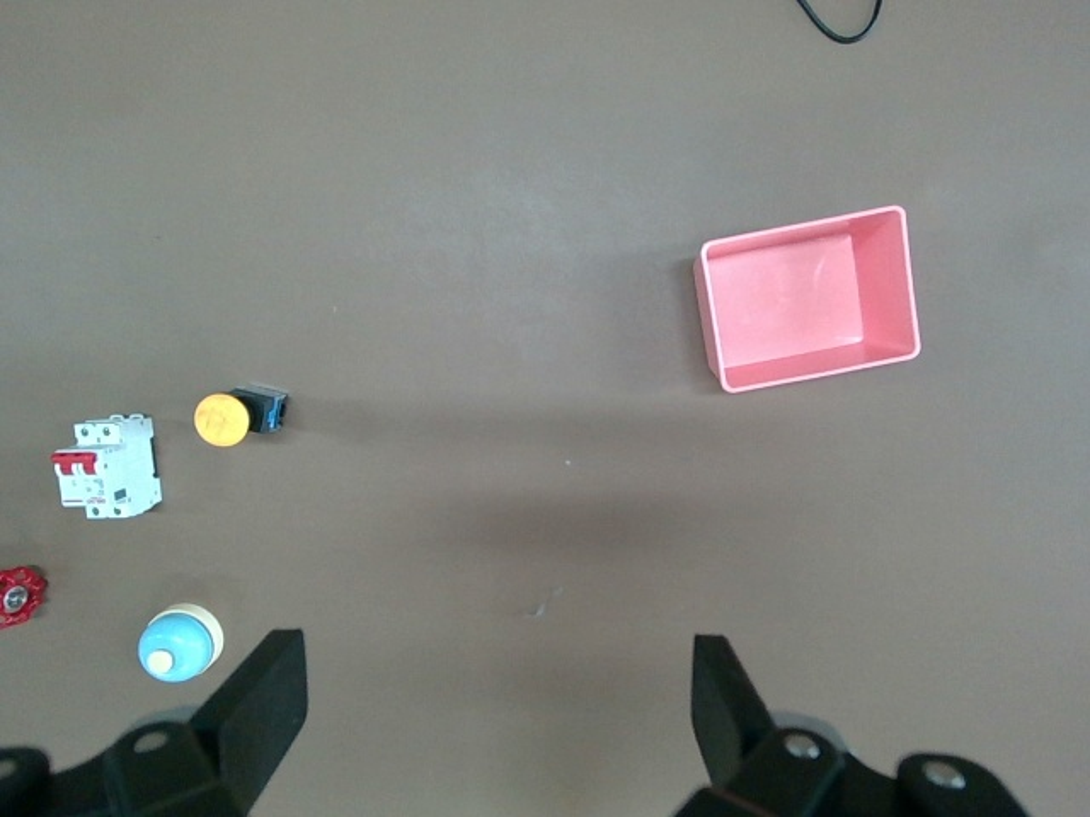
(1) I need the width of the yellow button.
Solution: 39 mm
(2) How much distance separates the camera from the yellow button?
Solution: 474 mm
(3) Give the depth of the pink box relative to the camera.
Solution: 530 mm
